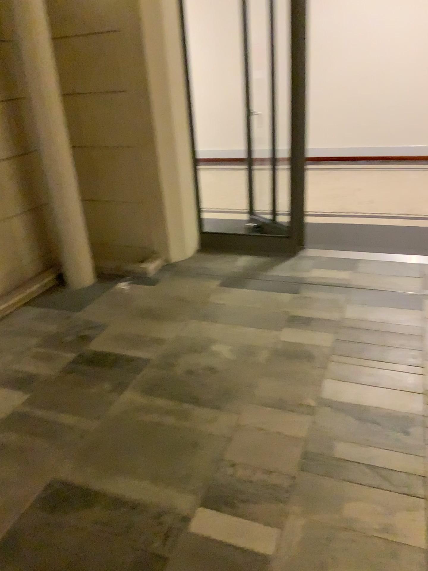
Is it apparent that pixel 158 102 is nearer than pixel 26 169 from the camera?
Yes

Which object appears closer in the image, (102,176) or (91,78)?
(91,78)

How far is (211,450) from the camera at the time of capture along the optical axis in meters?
1.93

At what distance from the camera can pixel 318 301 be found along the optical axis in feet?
10.1

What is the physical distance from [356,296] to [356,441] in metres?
1.34

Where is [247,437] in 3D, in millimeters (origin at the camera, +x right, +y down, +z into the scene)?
(144, 660, 1985)

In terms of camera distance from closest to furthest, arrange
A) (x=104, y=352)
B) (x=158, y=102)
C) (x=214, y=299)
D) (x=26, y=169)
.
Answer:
(x=104, y=352)
(x=214, y=299)
(x=158, y=102)
(x=26, y=169)

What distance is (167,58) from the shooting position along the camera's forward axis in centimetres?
335

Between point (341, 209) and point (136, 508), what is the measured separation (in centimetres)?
386

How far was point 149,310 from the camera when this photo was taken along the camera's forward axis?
10.3 ft

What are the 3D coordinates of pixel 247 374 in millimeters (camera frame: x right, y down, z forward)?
(174, 482, 2398)

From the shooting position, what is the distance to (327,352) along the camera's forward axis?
99.3 inches

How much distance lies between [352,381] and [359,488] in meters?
0.65

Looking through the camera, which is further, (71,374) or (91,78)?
(91,78)

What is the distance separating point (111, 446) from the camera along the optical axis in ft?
6.52

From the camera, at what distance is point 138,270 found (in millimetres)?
3689

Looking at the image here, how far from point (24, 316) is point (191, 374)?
4.57ft

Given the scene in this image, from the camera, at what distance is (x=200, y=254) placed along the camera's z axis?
3967mm

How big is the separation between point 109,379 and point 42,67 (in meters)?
1.99

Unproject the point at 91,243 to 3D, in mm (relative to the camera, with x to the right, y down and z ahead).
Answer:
(-1046, -311, 4082)

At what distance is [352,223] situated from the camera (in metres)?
4.48

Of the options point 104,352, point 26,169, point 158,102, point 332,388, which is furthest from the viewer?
point 26,169

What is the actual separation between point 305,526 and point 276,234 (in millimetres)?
2722
